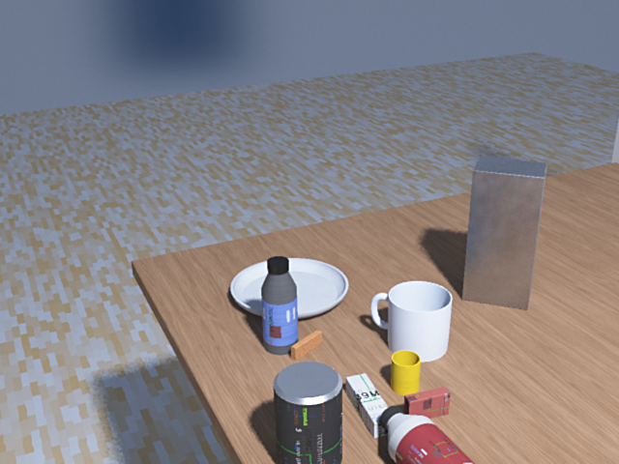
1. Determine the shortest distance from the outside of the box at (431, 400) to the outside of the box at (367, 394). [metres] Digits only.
0.022
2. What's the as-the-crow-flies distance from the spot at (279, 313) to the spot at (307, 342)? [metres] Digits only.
0.061
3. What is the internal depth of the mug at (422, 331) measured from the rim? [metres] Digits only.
0.071
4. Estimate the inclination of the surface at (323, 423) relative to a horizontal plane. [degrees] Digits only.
90
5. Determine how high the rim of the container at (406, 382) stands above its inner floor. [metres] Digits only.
0.041
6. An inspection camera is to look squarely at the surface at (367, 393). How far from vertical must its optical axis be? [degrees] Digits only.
0
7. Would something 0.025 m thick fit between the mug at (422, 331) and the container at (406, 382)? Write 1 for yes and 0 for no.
1
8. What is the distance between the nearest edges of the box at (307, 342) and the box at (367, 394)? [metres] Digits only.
0.095
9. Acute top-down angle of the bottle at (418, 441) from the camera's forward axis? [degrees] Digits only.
26
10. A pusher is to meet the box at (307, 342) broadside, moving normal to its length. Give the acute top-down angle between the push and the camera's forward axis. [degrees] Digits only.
49
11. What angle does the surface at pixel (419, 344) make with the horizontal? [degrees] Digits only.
89
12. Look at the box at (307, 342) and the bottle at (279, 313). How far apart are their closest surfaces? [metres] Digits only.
0.009
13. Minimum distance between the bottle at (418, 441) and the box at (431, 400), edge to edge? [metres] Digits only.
0.020
